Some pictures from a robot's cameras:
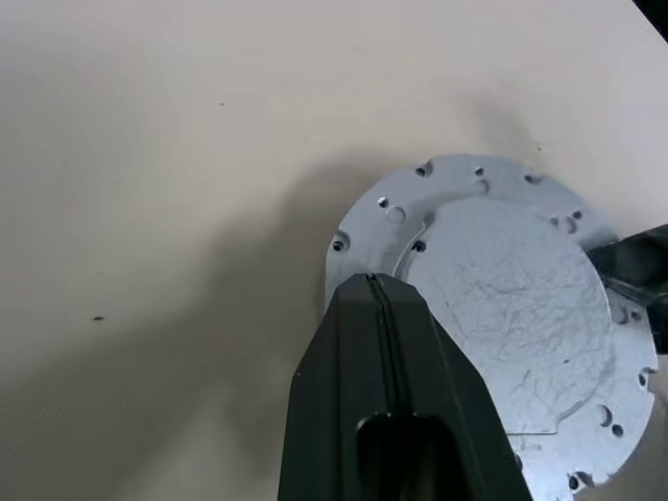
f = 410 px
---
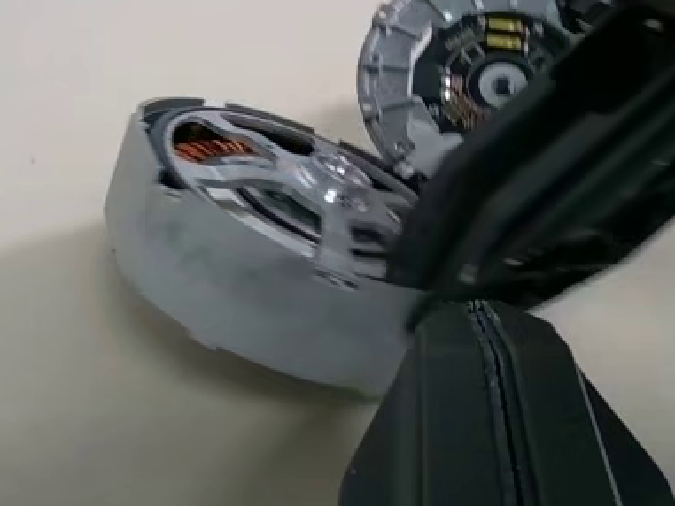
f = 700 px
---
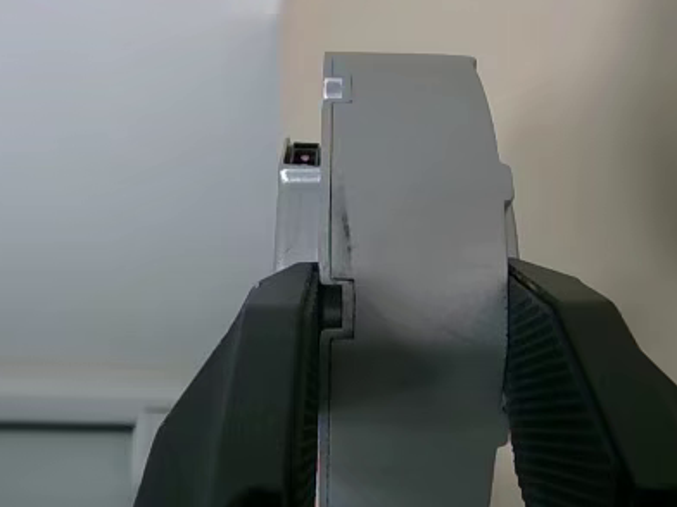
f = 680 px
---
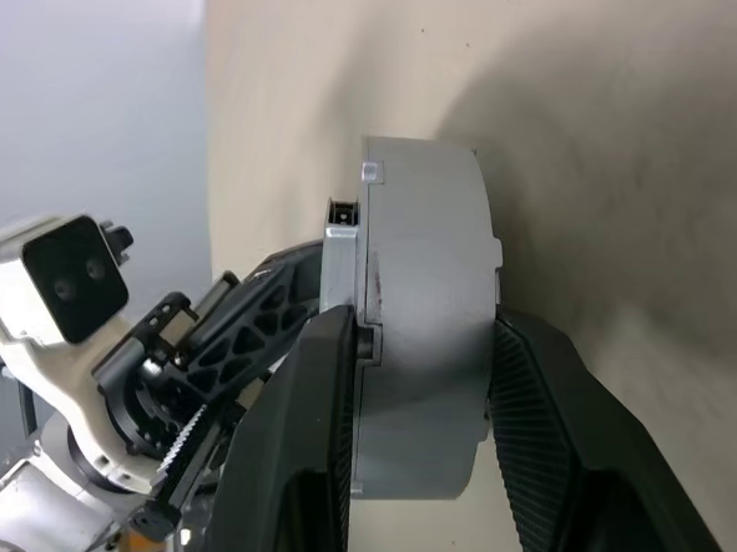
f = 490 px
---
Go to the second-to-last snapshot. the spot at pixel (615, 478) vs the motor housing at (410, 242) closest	the spot at pixel (615, 478)
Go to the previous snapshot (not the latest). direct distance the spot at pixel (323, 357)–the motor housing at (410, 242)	2 cm
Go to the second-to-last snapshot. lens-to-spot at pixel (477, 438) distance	9 cm
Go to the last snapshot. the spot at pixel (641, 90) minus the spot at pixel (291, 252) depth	-6 cm
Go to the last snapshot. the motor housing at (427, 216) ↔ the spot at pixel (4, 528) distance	23 cm
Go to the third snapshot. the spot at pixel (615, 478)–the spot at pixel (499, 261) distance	3 cm
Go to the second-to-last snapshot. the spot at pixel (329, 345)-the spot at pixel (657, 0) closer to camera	the spot at pixel (329, 345)
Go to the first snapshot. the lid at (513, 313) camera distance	11 cm
